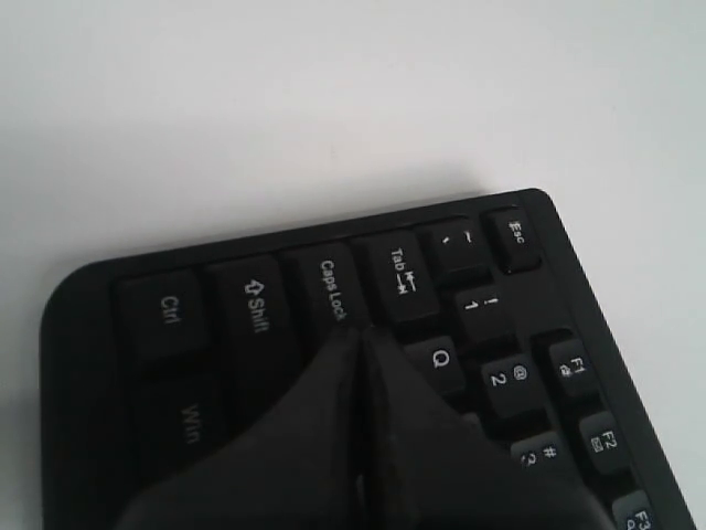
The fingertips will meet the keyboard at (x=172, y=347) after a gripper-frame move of 4 centimeters left, 1 centimeter up and 0 centimeters forward.
